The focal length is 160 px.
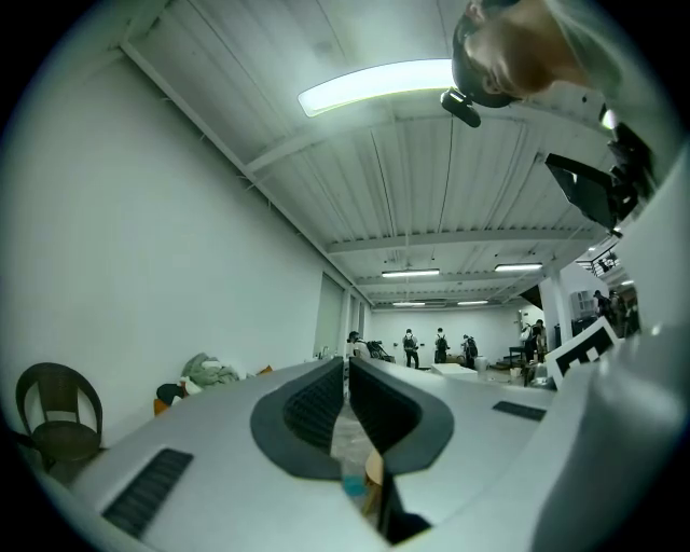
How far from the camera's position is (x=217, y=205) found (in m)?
1.217

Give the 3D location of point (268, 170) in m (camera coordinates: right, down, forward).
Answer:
(-0.840, -1.205, 1.525)

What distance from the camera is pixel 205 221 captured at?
1.122 metres

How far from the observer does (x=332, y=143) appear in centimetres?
124.2

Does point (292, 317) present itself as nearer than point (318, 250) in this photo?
Yes

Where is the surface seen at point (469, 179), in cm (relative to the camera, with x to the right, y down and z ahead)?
(135.0, -106.8, 132.9)

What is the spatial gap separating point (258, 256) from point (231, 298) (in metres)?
0.567

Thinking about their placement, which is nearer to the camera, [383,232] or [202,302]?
[202,302]

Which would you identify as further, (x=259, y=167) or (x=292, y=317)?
(x=292, y=317)

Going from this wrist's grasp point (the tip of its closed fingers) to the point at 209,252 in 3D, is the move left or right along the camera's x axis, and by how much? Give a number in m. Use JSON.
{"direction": "left", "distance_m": 1.186}

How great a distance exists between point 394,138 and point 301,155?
899mm

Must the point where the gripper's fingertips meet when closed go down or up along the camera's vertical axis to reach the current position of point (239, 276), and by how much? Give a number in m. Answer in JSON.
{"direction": "up", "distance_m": 0.072}

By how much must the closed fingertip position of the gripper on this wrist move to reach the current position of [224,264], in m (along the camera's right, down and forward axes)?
(-1.124, -0.182, 1.207)

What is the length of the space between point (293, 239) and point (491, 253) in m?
3.690

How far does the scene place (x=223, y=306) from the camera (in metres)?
1.286

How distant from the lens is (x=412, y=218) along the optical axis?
6.822 feet

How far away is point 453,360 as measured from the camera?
4.625 m

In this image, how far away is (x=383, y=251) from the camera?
303.7 centimetres

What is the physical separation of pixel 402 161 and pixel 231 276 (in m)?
2.006

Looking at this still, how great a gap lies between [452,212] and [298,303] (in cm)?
252.2

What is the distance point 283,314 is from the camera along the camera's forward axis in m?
2.045

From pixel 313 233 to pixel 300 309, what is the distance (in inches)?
47.51

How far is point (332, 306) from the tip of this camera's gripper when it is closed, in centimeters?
381.6

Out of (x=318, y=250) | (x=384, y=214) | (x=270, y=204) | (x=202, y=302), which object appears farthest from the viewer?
(x=318, y=250)

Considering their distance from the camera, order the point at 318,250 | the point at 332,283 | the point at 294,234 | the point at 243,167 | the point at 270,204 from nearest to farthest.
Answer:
1. the point at 243,167
2. the point at 270,204
3. the point at 294,234
4. the point at 318,250
5. the point at 332,283

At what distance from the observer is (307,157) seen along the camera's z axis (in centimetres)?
139.5

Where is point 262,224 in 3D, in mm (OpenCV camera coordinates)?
(-974, -642, 1768)
